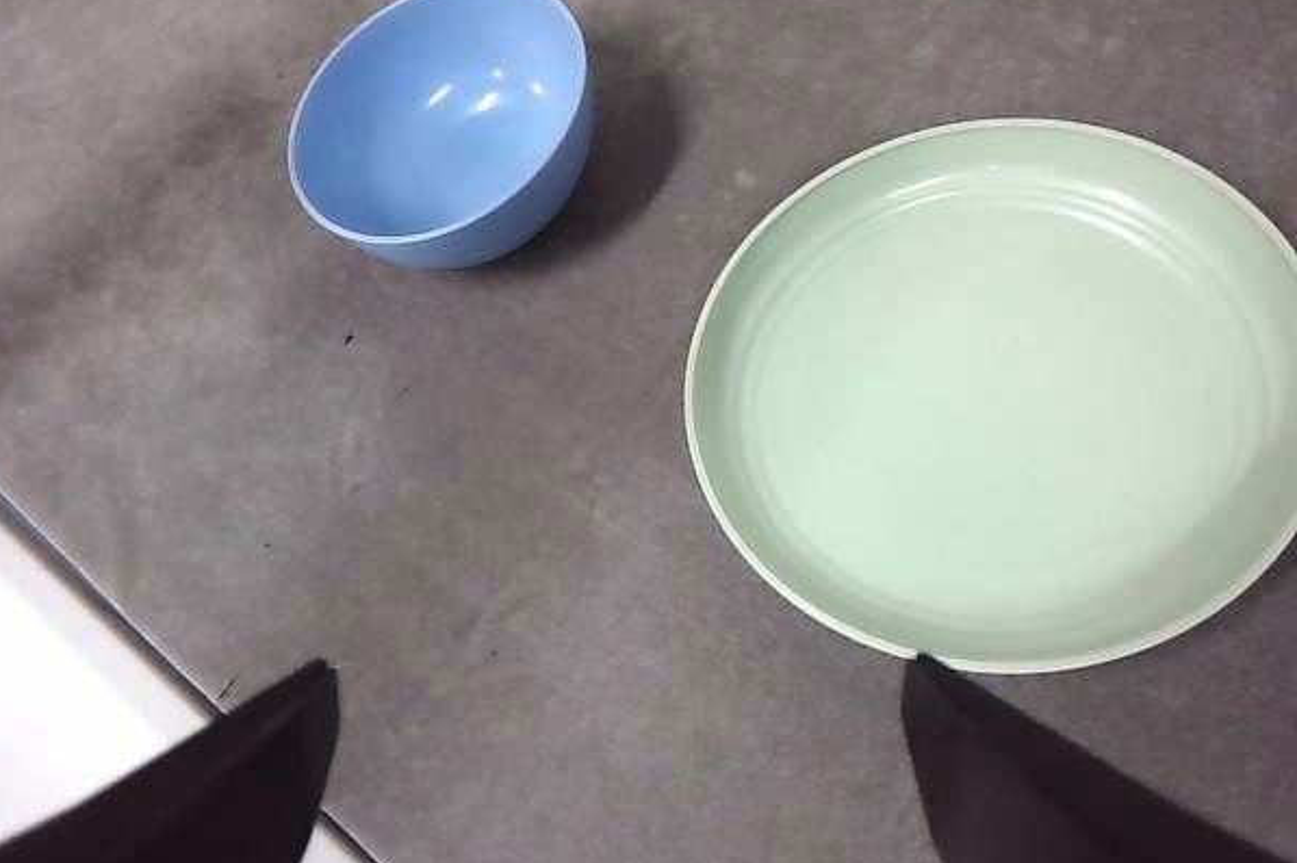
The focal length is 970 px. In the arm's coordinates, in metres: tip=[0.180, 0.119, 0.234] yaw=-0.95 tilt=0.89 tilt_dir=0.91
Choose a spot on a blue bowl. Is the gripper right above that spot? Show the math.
Blue bowl: at (439, 124)
Going straight down, the gripper lands at: (846, 851)
Offset right in the picture ≈ -0.154 m
Offset up in the picture ≈ 0.321 m
Picture right, in the arm's axes = (cos(yaw), sin(yaw)) = (cos(-0.95), sin(-0.95)) = (0.582, -0.813)
Picture up, in the arm's axes = (-sin(yaw), cos(yaw)) = (0.813, 0.582)
Move = offset right × picture right + offset up × picture up = -0.154 × (0.582, -0.813) + 0.321 × (0.813, 0.582) = (0.171, 0.312) m
New position = tip + move = (0.180, 0.119) + (0.171, 0.312) = (0.351, 0.431) m
Length of the move = √(0.171² + 0.312²) = 0.356 m
Lined up (within 0.02 m)? 0.356 ≥ 0.02, so no
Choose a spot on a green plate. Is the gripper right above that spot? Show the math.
Green plate: at (1003, 393)
Going straight down, the gripper lands at: (846, 851)
Offset right in the picture ≈ 0.070 m
Offset up in the picture ≈ 0.146 m
Picture right, in the arm's axes = (cos(yaw), sin(yaw)) = (cos(-0.95), sin(-0.95)) = (0.582, -0.813)
Picture up, in the arm's axes = (-sin(yaw), cos(yaw)) = (0.813, 0.582)
Move = offset right × picture right + offset up × picture up = 0.070 × (0.582, -0.813) + 0.146 × (0.813, 0.582) = (0.159, 0.028) m
New position = tip + move = (0.180, 0.119) + (0.159, 0.028) = (0.339, 0.147) m
Length of the move = √(0.159² + 0.028²) = 0.161 m
Lined up (within 0.02 m)? 0.161 ≥ 0.02, so no
